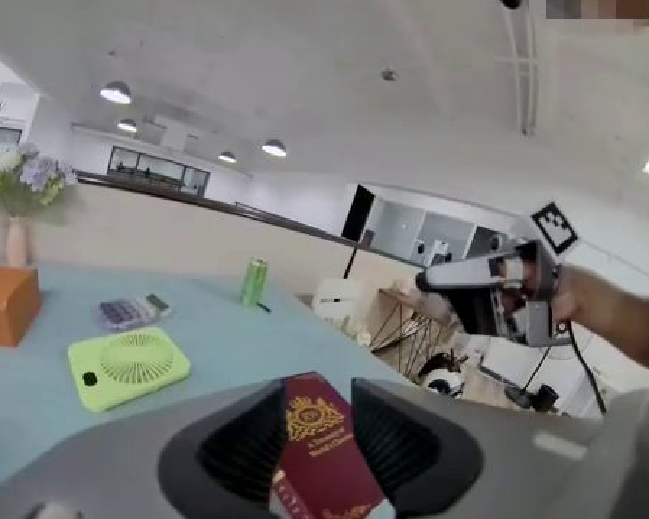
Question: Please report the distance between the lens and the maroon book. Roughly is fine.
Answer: 0.2 meters

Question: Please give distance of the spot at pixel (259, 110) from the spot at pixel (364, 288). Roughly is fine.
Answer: 5.1 meters

